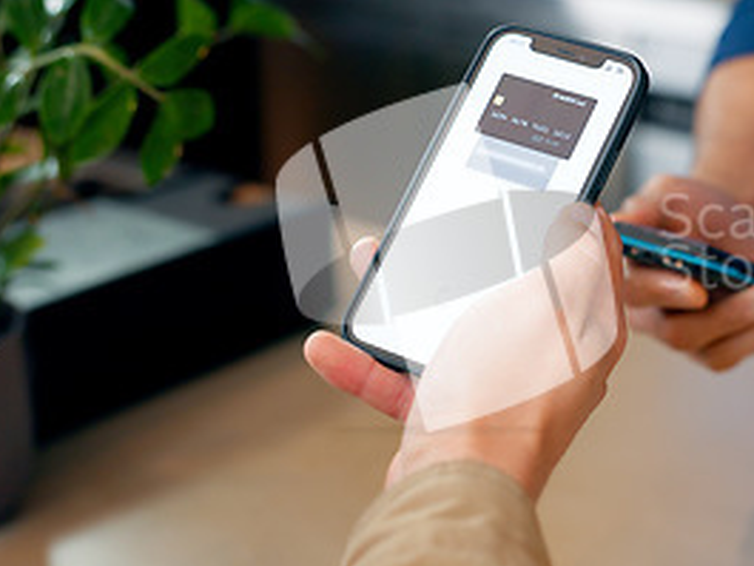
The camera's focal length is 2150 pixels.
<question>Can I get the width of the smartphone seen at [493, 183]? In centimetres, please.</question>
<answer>6.0cm.</answer>
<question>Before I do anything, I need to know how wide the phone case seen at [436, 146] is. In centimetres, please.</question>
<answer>7.0cm.</answer>
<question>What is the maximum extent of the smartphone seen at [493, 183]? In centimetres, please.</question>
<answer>16.0cm.</answer>
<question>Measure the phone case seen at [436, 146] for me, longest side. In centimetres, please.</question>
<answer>16.0cm.</answer>
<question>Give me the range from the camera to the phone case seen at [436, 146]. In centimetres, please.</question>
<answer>91.5cm.</answer>
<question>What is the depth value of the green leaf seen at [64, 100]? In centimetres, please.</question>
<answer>99.0cm.</answer>
